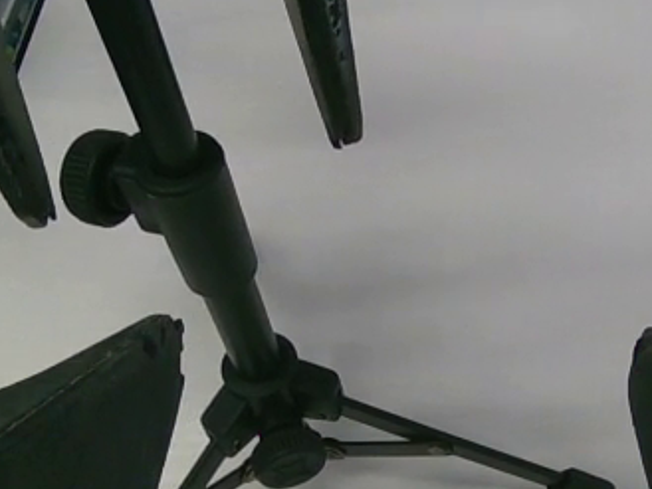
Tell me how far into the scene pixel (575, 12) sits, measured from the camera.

I'd estimate 435 mm.

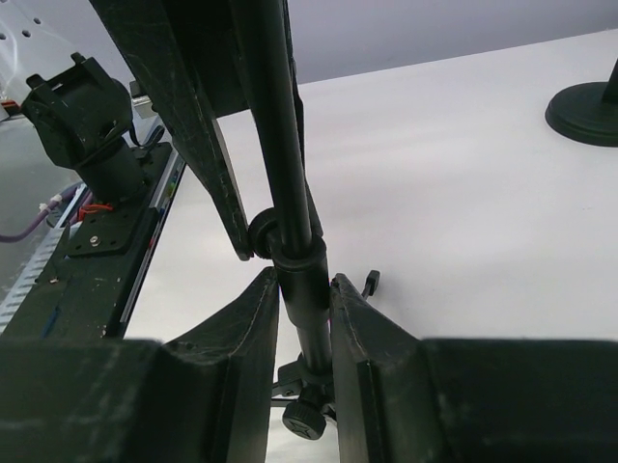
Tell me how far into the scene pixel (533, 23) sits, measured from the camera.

I'd estimate 609 mm.

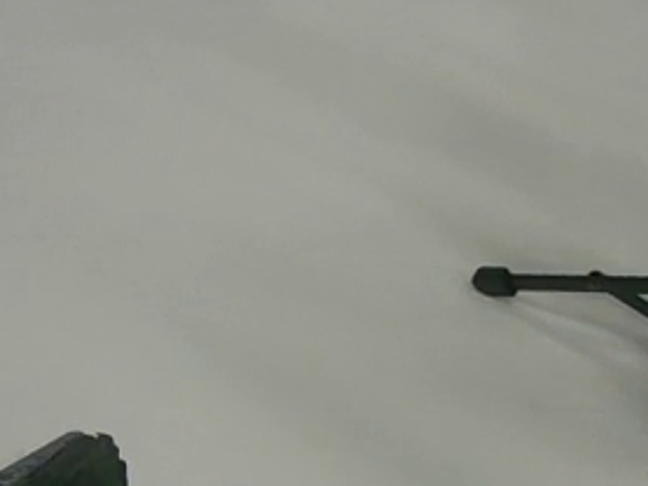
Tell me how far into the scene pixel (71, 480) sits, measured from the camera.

I'd estimate 128 mm.

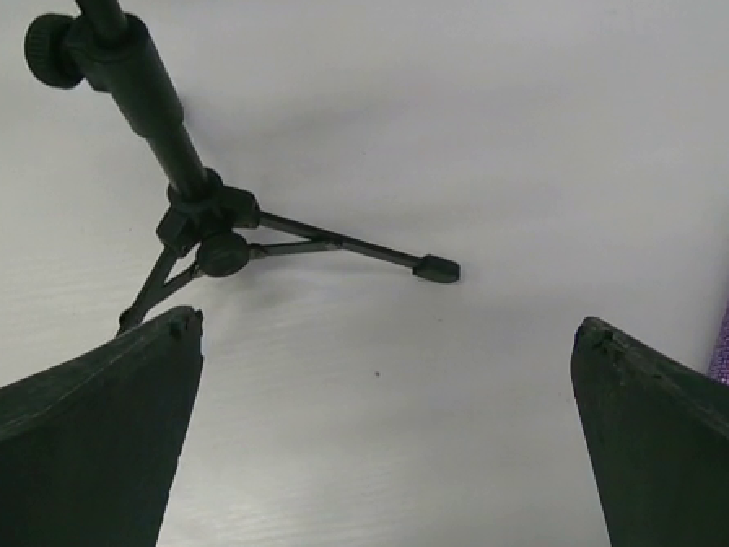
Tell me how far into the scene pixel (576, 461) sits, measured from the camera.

I'd estimate 283 mm.

